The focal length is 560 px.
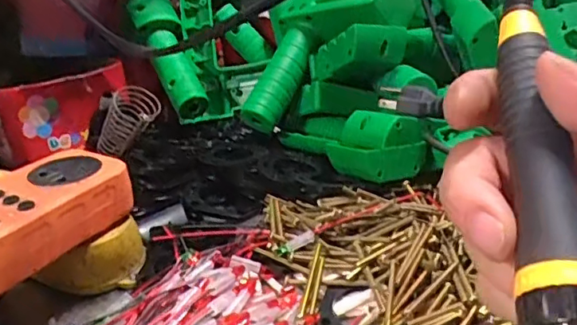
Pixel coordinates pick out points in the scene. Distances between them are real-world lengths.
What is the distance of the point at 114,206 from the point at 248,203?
0.125 meters

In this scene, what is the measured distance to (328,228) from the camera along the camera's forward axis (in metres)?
0.362

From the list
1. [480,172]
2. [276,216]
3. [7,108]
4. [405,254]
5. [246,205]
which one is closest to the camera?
[480,172]

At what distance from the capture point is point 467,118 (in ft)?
0.611

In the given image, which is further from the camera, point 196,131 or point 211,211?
point 196,131

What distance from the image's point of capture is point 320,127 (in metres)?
0.500

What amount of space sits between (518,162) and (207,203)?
11.95 inches

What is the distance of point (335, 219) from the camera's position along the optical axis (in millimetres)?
365

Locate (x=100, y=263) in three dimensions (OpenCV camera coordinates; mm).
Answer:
(-112, 60, 335)

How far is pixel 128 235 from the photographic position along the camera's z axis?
0.345 m

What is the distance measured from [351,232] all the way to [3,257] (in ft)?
0.659

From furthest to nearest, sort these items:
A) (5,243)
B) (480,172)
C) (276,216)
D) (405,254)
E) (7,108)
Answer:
(7,108) → (276,216) → (405,254) → (5,243) → (480,172)

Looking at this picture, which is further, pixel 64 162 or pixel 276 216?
pixel 276 216

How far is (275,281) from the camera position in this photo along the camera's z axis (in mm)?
345

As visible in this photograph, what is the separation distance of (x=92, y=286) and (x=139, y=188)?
11.7 cm

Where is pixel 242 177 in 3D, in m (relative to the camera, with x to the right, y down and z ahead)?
(-0.036, 0.012, 0.446)

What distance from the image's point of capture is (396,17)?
473 mm

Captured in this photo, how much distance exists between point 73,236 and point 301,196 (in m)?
0.168

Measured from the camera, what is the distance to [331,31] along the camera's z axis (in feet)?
1.601

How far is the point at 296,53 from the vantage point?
19.21 inches

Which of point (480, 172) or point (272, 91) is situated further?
point (272, 91)

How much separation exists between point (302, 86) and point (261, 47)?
123 mm

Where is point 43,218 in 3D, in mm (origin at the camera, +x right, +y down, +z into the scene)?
(-129, 30, 297)
